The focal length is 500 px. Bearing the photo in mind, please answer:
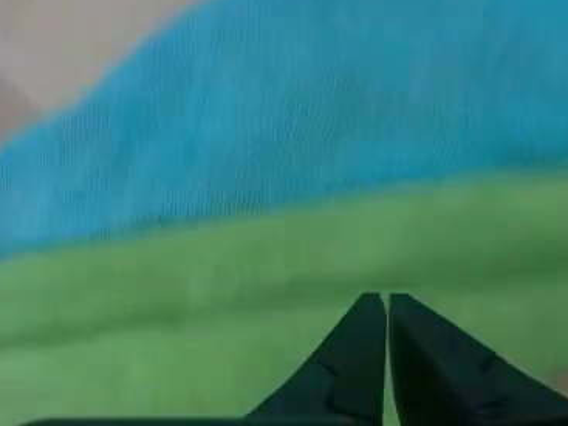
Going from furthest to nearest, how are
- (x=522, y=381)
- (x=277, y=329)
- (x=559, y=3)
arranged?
(x=277, y=329) → (x=559, y=3) → (x=522, y=381)

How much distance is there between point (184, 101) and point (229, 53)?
28 millimetres

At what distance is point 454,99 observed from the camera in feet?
0.557

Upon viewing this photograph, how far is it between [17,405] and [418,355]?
9.67 inches

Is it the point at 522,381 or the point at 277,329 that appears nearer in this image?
the point at 522,381

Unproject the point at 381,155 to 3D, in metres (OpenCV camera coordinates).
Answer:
(0.036, -0.021, 0.182)

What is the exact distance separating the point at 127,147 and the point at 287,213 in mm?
84

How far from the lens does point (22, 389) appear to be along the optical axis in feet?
0.831

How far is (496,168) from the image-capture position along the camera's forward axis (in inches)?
6.46

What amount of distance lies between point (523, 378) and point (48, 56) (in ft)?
0.854

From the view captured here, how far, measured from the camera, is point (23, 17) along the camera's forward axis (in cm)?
26.1

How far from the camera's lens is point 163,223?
226 mm

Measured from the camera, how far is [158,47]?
22.1 cm

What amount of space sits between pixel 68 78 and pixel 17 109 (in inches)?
1.49

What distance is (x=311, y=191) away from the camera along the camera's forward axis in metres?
0.195

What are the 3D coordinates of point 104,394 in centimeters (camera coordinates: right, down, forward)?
(-7.9, 8.0, 22.9)

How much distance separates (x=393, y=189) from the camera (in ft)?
0.580

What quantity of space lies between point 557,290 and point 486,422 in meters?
0.111

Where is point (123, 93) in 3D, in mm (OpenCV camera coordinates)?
(-69, -52, 227)

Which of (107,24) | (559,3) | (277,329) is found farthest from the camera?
(107,24)

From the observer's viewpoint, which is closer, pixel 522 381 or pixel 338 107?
pixel 522 381

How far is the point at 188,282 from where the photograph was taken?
0.212 metres

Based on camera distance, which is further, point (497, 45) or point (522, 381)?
point (497, 45)
